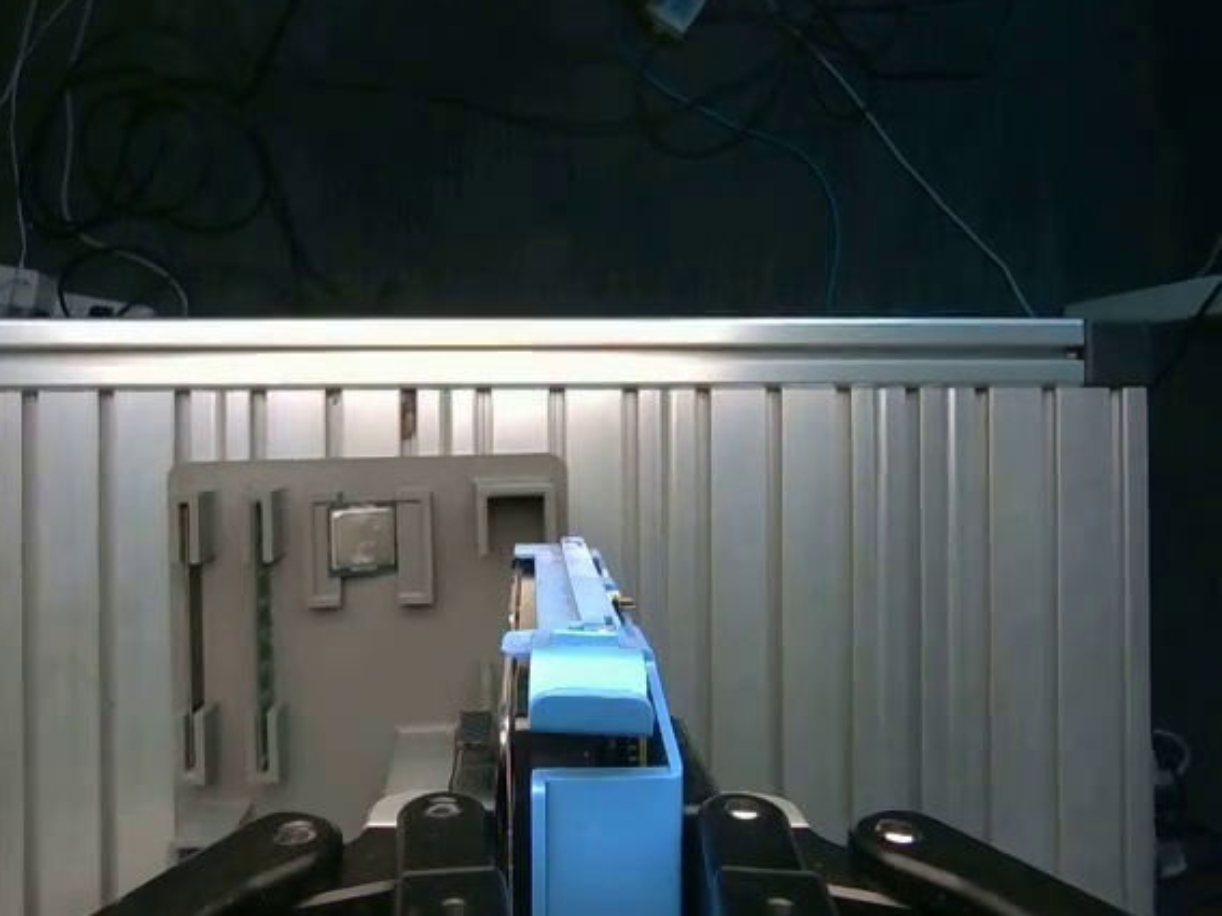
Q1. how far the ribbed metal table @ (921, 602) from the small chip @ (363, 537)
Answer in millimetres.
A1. 308 millimetres or so.

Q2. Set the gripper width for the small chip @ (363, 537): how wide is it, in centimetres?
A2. Just about 3.4 centimetres.

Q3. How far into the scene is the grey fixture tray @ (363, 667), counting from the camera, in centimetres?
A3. Maybe 44.5 centimetres.

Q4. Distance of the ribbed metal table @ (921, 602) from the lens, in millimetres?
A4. It's 472 millimetres away.

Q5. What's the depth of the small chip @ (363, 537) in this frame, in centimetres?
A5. Looks like 43.9 centimetres.

